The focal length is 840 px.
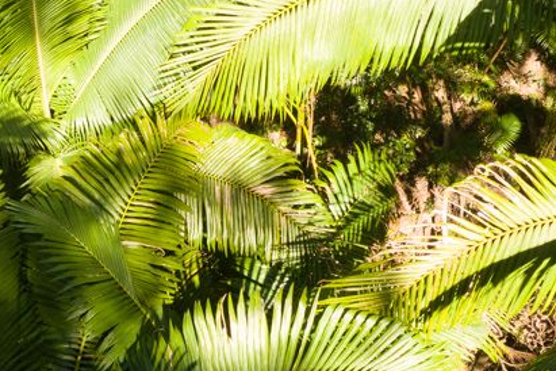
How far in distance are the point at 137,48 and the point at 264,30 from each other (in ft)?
4.59

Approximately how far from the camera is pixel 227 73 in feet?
10.9

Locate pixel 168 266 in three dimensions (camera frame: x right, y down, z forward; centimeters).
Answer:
(-49, 36, 371)

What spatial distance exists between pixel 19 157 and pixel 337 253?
1.73 m

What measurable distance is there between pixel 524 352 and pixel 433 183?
1354 millimetres

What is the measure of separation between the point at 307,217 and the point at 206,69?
1.26m

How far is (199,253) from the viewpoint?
14.2ft

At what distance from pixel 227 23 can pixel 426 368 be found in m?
1.58

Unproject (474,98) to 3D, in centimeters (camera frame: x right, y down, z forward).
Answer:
(147, -65, 654)

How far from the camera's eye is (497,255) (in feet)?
10.6

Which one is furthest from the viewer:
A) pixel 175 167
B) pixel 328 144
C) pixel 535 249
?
pixel 328 144

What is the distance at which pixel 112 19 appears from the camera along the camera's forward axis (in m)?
4.69

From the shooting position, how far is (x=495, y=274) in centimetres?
322

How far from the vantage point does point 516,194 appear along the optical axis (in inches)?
129

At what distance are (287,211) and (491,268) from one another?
4.29 feet

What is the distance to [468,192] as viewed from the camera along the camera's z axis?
11.8ft

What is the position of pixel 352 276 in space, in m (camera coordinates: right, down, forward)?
(0.30, 0.37, 3.44)

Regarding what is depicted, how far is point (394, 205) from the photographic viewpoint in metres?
5.37

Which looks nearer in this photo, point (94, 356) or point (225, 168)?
point (94, 356)

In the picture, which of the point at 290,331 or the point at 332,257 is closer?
the point at 290,331

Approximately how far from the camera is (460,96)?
655 centimetres

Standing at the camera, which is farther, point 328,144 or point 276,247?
point 328,144

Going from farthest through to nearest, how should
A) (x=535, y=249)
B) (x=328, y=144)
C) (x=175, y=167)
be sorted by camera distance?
1. (x=328, y=144)
2. (x=175, y=167)
3. (x=535, y=249)
